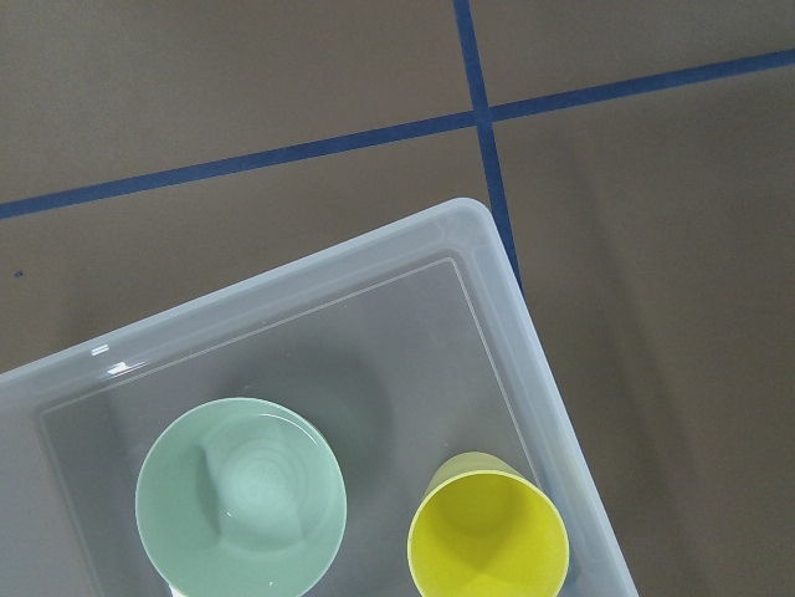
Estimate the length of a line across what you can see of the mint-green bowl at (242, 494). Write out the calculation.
True size ≈ 12.1 cm
Edge pixels: (136, 497), (345, 497)
Size in pixels = 345 − 136 = 209 px
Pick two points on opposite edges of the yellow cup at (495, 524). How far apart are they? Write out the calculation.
True size ≈ 7.8 cm
Edge pixels: (411, 524), (564, 524)
Size in pixels = 564 − 411 = 153 px
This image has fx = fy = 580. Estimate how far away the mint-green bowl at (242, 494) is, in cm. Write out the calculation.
Distance from the camera = focal length × true size ÷ size in pixels = 580 × 12.1 ÷ 209 = 33.6 cm
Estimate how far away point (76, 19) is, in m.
0.382
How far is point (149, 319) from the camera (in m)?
0.344
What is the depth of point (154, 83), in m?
0.378
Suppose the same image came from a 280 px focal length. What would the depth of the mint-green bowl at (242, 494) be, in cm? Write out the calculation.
Distance from the camera = focal length × true size ÷ size in pixels = 280 × 12.1 ÷ 209 = 16.2 cm
